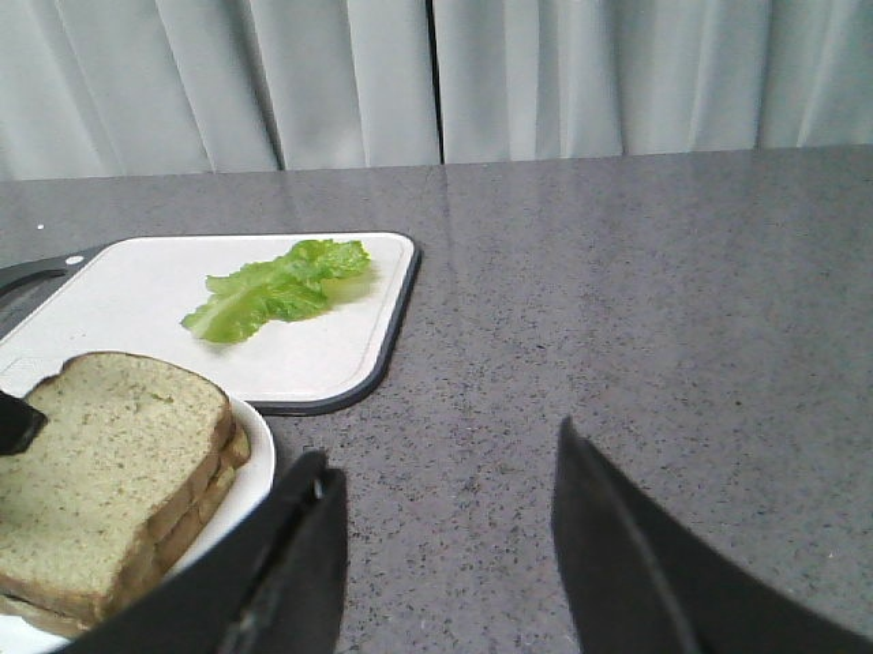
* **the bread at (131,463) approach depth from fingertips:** 196 mm
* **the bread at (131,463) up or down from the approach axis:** down
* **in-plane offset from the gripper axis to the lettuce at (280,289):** left by 124 mm; down by 96 mm
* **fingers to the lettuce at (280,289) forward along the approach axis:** 395 mm
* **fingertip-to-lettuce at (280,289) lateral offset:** left by 124 mm
